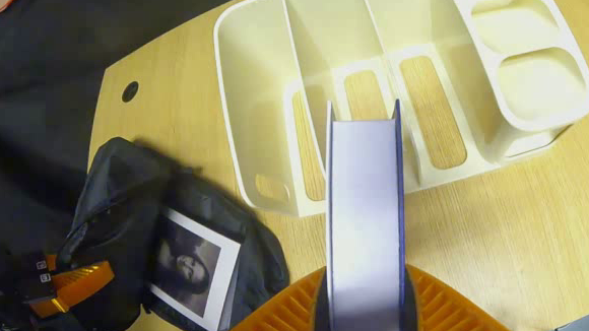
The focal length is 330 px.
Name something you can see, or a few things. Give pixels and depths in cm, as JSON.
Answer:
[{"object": "bookshelf", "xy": [395, 62], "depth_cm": 41.5}, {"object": "schoolbag", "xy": [131, 224], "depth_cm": 35.5}, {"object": "dark portrait cover", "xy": [197, 270], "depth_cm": 41.3}]

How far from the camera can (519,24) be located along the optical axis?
226mm

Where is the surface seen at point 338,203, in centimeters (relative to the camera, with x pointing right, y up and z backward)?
(1.8, -1.8, -13.5)

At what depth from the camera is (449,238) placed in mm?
331

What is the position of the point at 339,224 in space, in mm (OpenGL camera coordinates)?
(18, -28, -133)

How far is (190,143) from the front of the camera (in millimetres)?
536

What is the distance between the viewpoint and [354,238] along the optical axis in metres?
0.131

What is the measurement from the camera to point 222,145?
0.503 metres

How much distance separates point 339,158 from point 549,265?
0.324 meters

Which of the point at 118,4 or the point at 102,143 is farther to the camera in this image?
the point at 102,143

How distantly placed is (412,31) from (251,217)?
0.350 meters

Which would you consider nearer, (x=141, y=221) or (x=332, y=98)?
(x=141, y=221)

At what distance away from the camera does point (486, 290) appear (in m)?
0.297

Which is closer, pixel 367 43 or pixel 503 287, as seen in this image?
pixel 503 287

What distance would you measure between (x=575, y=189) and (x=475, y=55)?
0.227 metres

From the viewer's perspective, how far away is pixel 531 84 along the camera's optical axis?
22.0 centimetres

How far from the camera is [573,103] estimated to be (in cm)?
19.7

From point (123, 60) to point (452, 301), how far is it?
89.1 cm
